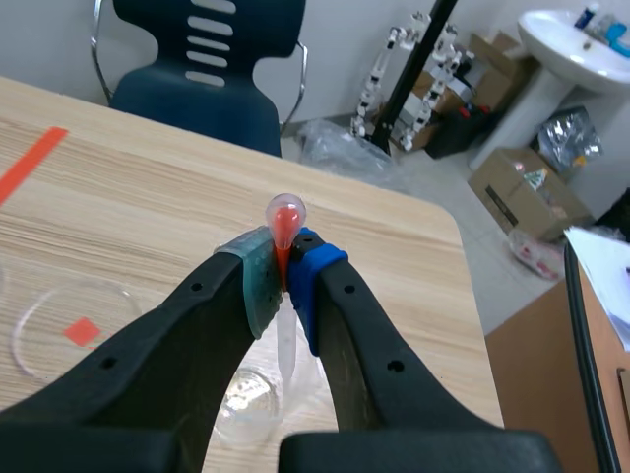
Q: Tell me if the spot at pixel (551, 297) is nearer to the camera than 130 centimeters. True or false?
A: True
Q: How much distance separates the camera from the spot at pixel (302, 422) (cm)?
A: ~32.9 centimeters
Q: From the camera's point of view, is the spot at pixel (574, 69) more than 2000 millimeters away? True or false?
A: False
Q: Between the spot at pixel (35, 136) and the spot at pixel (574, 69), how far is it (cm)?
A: ~180.0 centimeters
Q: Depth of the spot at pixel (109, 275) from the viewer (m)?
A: ~0.358 meters
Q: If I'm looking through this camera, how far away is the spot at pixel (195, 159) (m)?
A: ~0.489 meters
